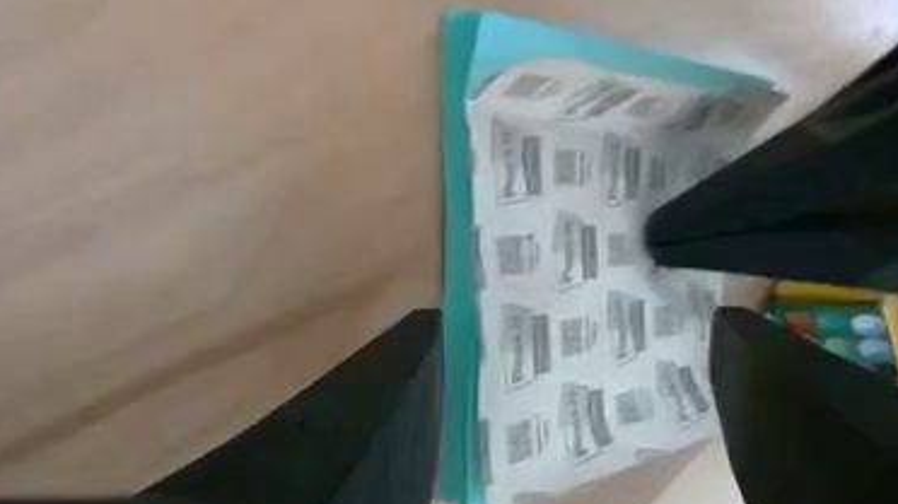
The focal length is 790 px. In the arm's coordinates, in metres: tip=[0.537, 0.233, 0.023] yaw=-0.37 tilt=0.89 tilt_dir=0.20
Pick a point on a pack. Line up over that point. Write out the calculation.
Pack: at (558, 288)
Spot straight below the gripper: (460, 327)
Offset right in the picture ≈ 0.025 m
Offset up in the picture ≈ 0.005 m
Picture right, in the arm's axes = (cos(yaw), sin(yaw)) = (cos(-0.37), sin(-0.37)) = (0.932, -0.362)
Picture up, in the arm's axes = (-sin(yaw), cos(yaw)) = (0.362, 0.932)
Move = offset right × picture right + offset up × picture up = 0.025 × (0.932, -0.362) + 0.005 × (0.362, 0.932) = (0.025, -0.004) m
Target = tip + move = (0.537, 0.233) + (0.025, -0.004) = (0.562, 0.229) m
Length of the move = √(0.025² + (-0.004)²) = 0.025 m
Lined up to begin with (within 0.02 m)? 0.025 ≥ 0.02, so no
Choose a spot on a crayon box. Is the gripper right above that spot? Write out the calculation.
Crayon box: at (872, 341)
Spot straight below the gripper: (460, 327)
Offset right in the picture ≈ 0.114 m
Offset up in the picture ≈ -0.008 m
Picture right, in the arm's axes = (cos(yaw), sin(yaw)) = (cos(-0.37), sin(-0.37)) = (0.932, -0.362)
Picture up, in the arm's axes = (-sin(yaw), cos(yaw)) = (0.362, 0.932)
Move = offset right × picture right + offset up × picture up = 0.114 × (0.932, -0.362) + (-0.008) × (0.362, 0.932) = (0.103, -0.049) m
Target = tip + move = (0.537, 0.233) + (0.103, -0.049) = (0.640, 0.184) m
Length of the move = √(0.103² + (-0.049)²) = 0.114 m
Lined up (within 0.02 m)? 0.114 ≥ 0.02, so no
